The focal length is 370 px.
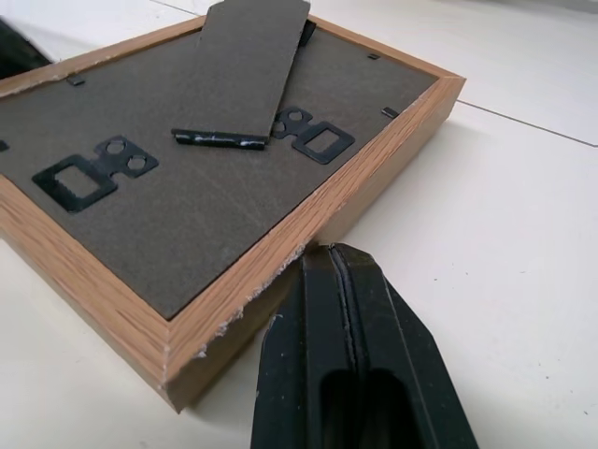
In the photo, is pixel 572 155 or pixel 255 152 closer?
pixel 255 152

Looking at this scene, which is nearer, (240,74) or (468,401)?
(468,401)

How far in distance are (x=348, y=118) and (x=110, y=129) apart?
0.081 m

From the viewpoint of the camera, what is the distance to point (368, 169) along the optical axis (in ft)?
0.373

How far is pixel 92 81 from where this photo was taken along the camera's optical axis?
0.135 m

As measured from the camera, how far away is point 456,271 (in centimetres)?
12.6

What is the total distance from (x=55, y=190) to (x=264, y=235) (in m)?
0.058

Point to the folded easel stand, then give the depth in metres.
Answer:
(253,65), 0.144 metres

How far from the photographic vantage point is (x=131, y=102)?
0.422 ft

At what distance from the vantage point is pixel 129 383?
0.293ft

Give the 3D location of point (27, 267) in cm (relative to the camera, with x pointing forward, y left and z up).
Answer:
(10.6, 7.9, -1.3)

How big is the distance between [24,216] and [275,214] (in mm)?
62

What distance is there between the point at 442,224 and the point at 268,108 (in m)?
0.078

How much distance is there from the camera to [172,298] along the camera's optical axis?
77 mm

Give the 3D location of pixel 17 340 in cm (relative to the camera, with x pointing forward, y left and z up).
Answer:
(9.3, 7.2, -3.0)

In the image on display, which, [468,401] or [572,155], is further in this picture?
[572,155]

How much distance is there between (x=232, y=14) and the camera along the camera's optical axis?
0.537ft

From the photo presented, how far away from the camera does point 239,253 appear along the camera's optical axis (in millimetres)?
87
